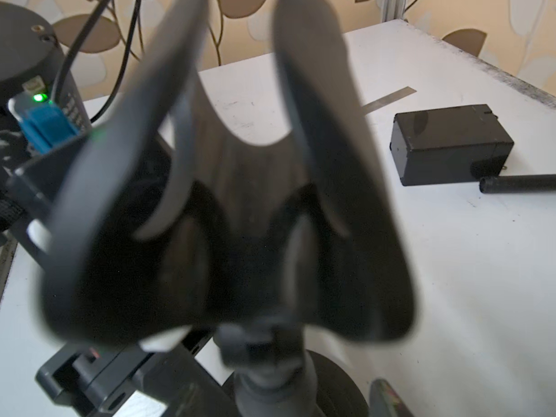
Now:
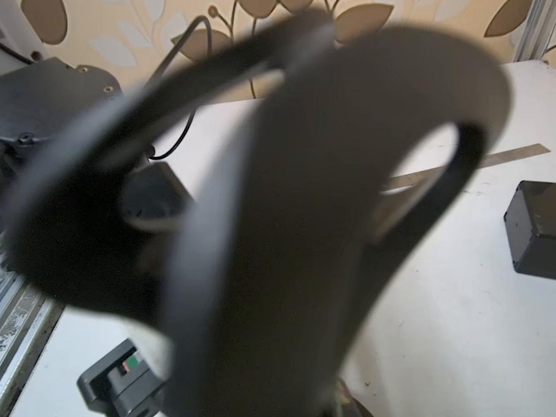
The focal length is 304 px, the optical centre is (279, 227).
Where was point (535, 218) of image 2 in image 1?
[407, 139]
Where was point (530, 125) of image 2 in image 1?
[400, 72]
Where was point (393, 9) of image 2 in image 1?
out of view
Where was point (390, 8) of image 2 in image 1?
out of view
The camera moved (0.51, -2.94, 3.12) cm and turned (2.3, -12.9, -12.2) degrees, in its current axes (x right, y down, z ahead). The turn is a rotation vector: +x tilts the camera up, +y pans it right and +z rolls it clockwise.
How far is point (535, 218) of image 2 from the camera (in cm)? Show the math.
Match in image 1: (407, 139)
Lens distortion: small, but non-square pixels can throw off triangulation
Depth ≈ 24.7 cm
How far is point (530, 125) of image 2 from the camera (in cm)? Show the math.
Match in image 1: (400, 72)
Lens distortion: small, but non-square pixels can throw off triangulation
Depth ≈ 40.9 cm
